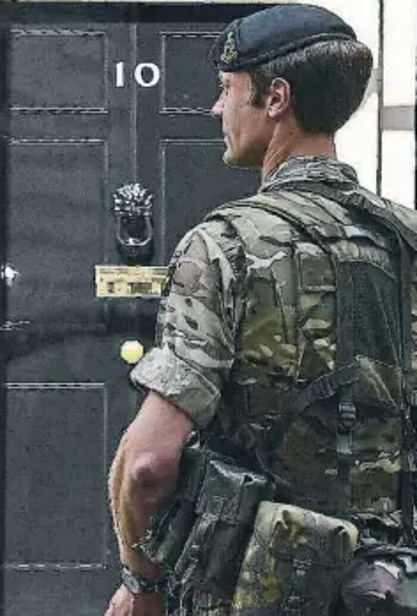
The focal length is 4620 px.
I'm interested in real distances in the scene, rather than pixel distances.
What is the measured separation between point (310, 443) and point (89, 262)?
30.4 feet

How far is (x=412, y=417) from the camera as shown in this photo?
8.00m

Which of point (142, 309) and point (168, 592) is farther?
point (142, 309)

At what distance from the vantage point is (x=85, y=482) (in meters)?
17.0

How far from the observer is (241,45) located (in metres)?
7.99

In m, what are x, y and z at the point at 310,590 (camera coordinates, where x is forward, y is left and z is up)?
(7.49, -0.16, -0.46)

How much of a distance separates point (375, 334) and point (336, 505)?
0.99 ft

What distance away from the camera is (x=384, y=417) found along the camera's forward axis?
7.79 meters

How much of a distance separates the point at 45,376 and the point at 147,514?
9497mm

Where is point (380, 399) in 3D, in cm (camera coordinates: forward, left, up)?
(773, -29, -15)

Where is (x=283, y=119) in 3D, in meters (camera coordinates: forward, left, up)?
(7.95, -0.13, 0.33)

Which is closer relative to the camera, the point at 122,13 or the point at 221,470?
the point at 221,470

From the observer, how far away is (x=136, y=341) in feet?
55.3

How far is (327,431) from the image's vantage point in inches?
302

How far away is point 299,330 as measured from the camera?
7.64 meters

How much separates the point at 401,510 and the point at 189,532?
54cm

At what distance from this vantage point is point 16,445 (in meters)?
16.9

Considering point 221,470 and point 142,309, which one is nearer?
point 221,470

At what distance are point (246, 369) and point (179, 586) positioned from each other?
0.39 meters

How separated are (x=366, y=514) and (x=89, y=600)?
367 inches

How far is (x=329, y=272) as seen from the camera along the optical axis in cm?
771
